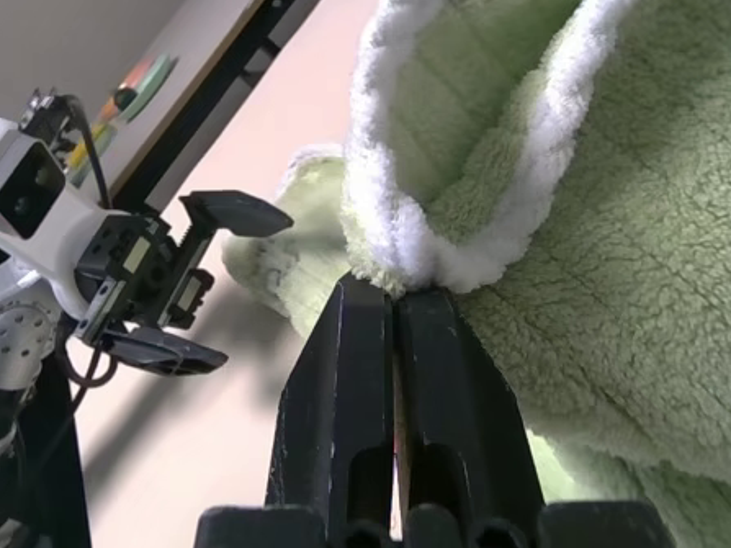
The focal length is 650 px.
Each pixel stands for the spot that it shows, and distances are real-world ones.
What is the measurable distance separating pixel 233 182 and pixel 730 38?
48.4 cm

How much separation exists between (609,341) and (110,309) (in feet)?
0.824

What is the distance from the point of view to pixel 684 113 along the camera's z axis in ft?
0.407

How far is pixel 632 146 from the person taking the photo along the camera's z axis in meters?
0.128

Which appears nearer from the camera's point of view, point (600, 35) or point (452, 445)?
point (452, 445)

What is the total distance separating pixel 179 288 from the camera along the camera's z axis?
1.125ft

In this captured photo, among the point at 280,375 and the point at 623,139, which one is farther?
the point at 280,375

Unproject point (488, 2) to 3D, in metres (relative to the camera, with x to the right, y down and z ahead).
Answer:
(0.023, -0.052, 0.121)

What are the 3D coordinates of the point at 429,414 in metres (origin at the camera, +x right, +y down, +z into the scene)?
(0.008, 0.018, 0.084)

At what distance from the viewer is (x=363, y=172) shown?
0.379ft

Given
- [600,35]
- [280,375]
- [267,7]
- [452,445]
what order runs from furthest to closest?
1. [267,7]
2. [280,375]
3. [600,35]
4. [452,445]

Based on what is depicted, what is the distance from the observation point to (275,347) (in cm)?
35.2

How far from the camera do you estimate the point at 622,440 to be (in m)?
0.124

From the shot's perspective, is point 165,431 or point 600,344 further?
point 165,431

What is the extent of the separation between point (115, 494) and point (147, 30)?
1.982 meters

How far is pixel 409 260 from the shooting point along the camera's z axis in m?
0.112

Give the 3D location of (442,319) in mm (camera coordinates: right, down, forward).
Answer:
(12, 7, 104)

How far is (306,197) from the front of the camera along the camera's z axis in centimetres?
39.7

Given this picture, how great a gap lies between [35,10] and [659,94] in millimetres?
2189

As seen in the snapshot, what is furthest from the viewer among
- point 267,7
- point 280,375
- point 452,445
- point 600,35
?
point 267,7

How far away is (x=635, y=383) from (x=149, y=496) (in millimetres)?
301

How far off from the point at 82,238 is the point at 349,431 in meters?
0.289

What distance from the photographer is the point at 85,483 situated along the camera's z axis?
1.363 feet
